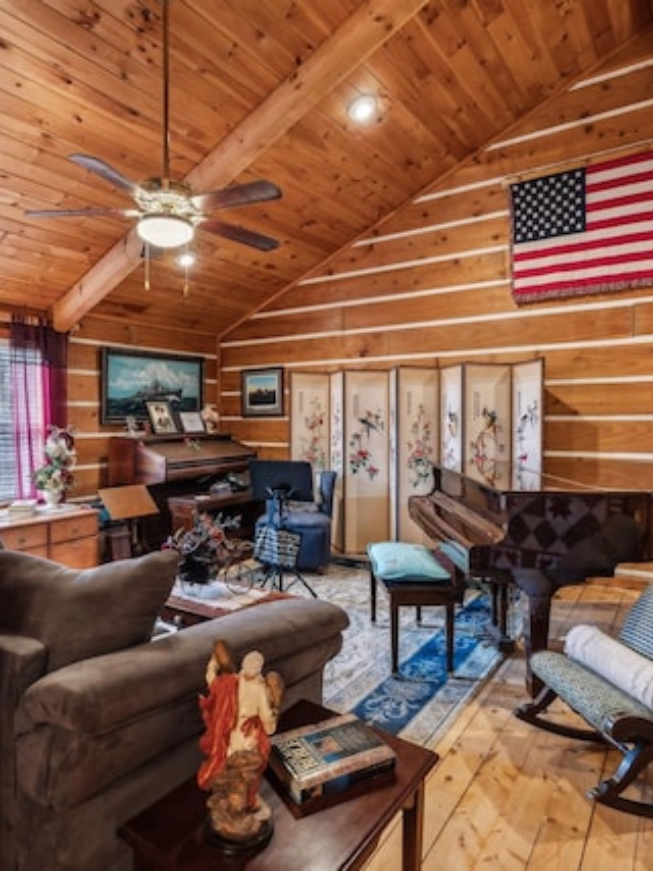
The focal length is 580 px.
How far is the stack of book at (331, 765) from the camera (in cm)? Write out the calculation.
Edges: (268, 781), (383, 738)
True size: about 29.0 cm
Size in pixels = sqrt((383 - 268)^2 + (781 - 738)^2) = 123 px
Depth = focal length * true size / size in pixels = 580 * 29.0 / 123 = 136.7 cm
